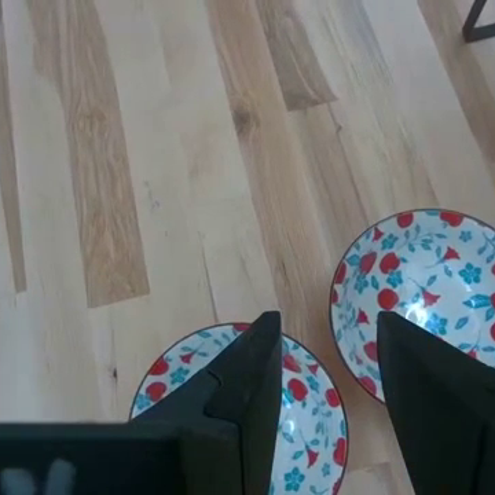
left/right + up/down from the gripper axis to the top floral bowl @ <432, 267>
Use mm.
right by 85 mm, then down by 58 mm

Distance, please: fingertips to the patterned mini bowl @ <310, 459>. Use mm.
187 mm

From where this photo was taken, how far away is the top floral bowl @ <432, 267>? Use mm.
297 mm

